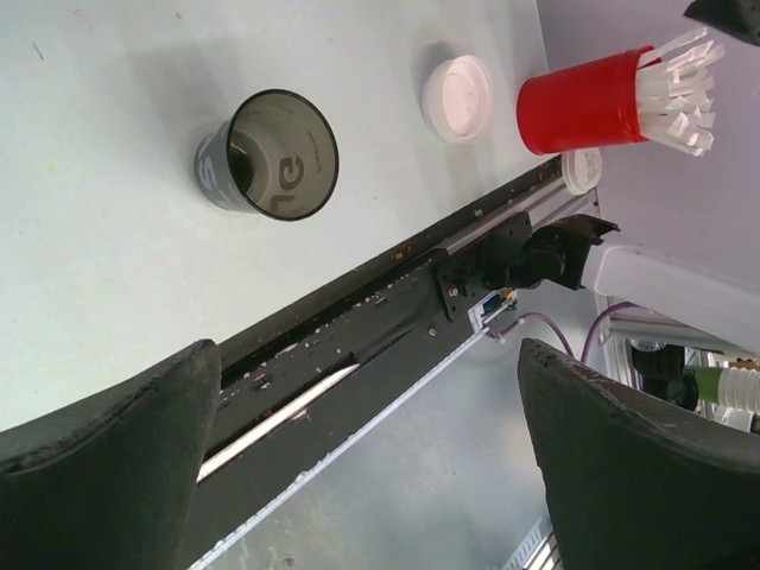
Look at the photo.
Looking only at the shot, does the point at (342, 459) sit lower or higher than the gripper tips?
Lower
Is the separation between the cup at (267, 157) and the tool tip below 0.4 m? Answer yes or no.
Yes
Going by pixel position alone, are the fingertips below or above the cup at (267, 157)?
Below
